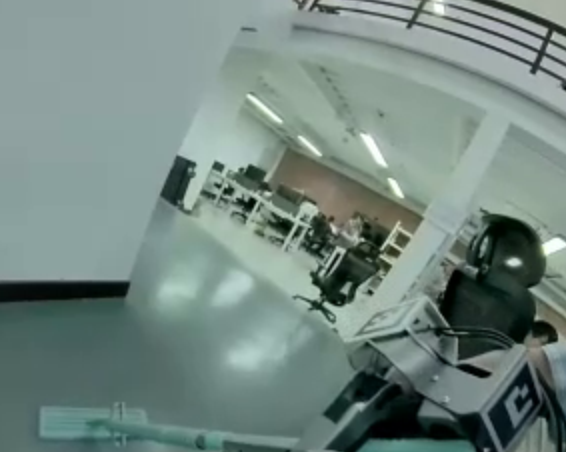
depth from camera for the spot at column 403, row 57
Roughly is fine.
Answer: 276 centimeters
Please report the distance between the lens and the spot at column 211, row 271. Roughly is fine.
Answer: 270 centimeters
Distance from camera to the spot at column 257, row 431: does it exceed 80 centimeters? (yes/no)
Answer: yes
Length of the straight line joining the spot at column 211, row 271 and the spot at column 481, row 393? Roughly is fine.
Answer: 268 centimeters
